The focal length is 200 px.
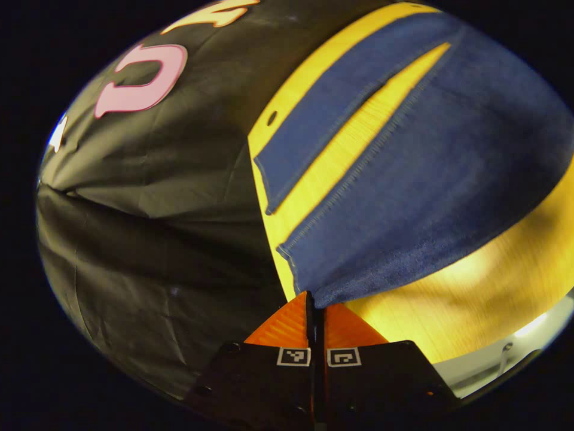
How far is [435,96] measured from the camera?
0.345ft

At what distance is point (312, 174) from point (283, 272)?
163 mm

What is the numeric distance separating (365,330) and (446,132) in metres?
0.176

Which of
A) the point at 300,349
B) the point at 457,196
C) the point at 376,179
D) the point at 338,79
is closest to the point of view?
the point at 300,349

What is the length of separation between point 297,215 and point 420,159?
18.0cm

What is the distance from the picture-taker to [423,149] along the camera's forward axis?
12.3cm

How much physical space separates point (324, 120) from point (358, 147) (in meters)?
0.102

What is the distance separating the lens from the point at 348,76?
0.225 meters

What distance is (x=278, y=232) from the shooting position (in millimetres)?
300

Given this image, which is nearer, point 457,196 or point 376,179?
point 457,196

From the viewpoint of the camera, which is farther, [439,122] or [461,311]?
[439,122]

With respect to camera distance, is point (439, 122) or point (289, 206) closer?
point (439, 122)

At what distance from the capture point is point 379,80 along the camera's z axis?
170 mm

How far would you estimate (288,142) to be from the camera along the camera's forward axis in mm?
333

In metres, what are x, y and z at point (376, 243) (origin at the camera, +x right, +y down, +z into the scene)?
(0.077, 0.028, 0.150)

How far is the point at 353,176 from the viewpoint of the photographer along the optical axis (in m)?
0.186

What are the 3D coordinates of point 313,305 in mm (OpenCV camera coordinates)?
(15, 69, 114)

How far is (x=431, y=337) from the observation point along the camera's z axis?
0.087m

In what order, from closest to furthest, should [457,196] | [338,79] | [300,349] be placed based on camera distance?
[300,349] → [457,196] → [338,79]

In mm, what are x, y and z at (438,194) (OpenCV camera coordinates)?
(112, -19, 109)

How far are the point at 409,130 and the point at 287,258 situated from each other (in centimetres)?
22.1

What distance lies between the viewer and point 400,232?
0.133 m

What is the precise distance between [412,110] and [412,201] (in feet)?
0.351
